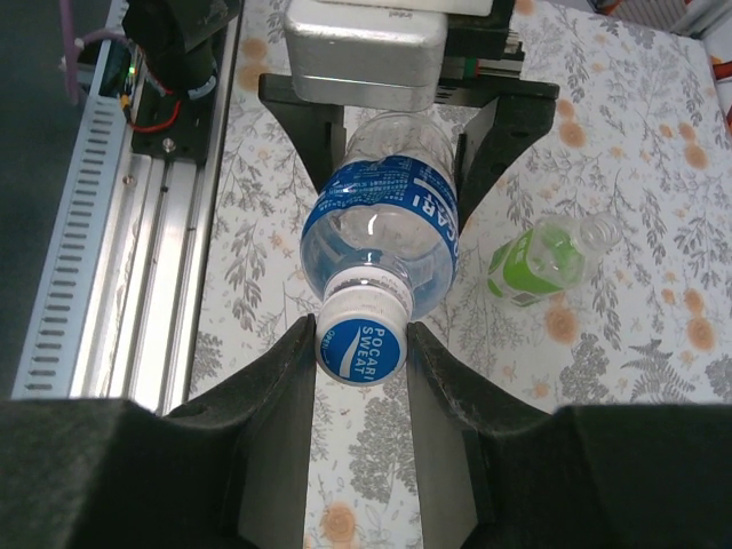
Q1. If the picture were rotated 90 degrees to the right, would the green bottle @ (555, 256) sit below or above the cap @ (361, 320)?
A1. below

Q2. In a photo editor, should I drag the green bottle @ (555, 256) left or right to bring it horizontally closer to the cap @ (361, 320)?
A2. left

